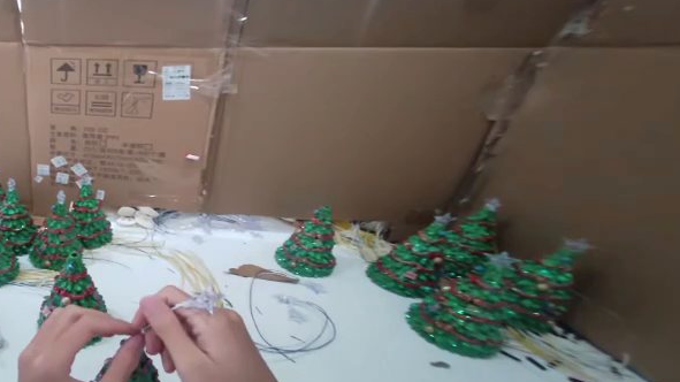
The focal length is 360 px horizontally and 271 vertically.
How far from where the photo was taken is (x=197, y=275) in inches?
25.74

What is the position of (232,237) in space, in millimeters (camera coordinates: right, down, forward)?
(-198, 141, 830)

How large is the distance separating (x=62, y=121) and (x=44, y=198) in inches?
9.55

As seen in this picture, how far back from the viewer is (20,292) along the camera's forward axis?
439mm

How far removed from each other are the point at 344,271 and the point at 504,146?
0.410 meters

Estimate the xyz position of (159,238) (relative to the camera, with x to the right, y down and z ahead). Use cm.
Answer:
(-32.2, 14.3, 71.7)

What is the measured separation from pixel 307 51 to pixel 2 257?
0.694m

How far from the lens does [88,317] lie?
26.0 centimetres

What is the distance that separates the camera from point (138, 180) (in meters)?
0.683

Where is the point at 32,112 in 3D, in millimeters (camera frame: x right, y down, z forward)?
(-531, -200, 536)

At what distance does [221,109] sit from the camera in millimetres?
674

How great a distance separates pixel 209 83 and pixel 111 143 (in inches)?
9.52

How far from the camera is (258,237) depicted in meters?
0.866

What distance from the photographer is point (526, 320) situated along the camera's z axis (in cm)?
82.7

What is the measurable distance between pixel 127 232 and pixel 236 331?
0.522 meters

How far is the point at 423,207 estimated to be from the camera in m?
0.979

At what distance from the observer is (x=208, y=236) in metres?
0.800
